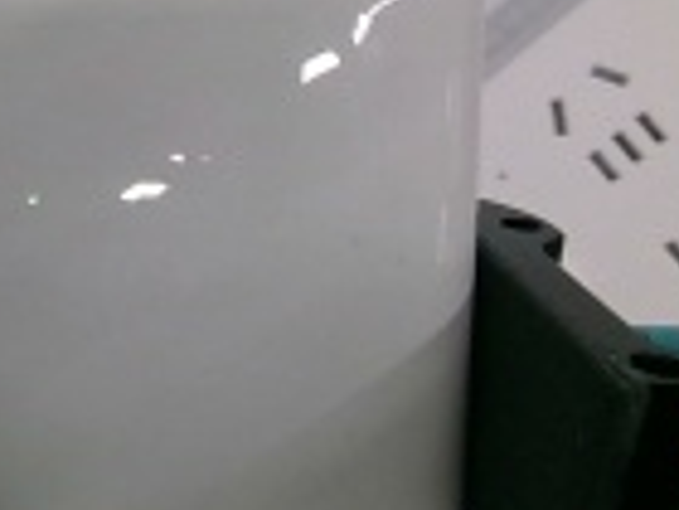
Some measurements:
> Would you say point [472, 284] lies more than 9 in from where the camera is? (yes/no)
no
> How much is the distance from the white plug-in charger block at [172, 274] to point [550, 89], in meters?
0.176 m
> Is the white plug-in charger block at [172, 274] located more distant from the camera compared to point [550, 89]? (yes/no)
no
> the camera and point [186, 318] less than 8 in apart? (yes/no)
yes
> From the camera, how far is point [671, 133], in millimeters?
256 mm
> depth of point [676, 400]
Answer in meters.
0.079 m
